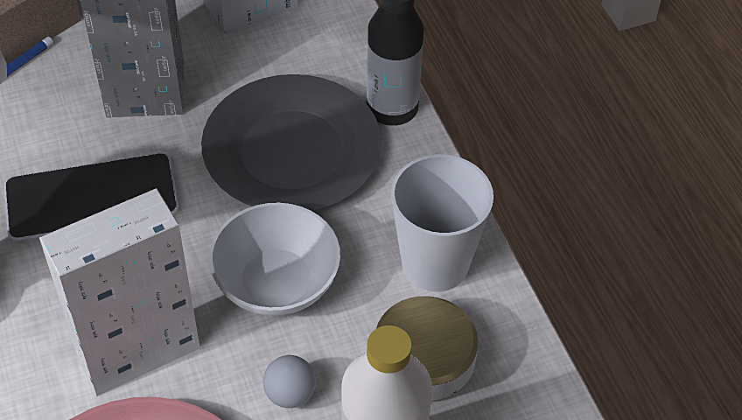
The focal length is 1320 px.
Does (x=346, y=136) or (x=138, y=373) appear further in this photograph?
(x=346, y=136)

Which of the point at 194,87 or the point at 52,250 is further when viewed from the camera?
the point at 194,87

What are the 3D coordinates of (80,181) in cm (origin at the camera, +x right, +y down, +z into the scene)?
(-26.5, -2.6, 120.2)

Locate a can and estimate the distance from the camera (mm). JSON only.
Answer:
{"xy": [437, 340], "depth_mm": 1076}

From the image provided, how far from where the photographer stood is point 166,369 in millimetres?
1096

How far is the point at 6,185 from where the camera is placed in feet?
3.93

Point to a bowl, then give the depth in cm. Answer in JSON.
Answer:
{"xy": [274, 258], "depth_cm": 116.0}

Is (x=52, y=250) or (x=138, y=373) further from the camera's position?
(x=138, y=373)

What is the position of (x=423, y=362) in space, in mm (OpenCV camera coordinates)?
(43, 123, 1063)

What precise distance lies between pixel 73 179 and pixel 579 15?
1581 mm

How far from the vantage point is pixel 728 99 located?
2459 mm

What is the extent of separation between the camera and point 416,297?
1102 millimetres

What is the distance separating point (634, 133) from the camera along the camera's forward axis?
2406 mm

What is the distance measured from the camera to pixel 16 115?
4.129 ft

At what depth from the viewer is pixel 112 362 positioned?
1.05 meters

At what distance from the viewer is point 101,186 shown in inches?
47.19

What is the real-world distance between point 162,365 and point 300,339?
0.12 meters

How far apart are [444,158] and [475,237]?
2.90 inches

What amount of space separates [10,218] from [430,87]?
1379mm
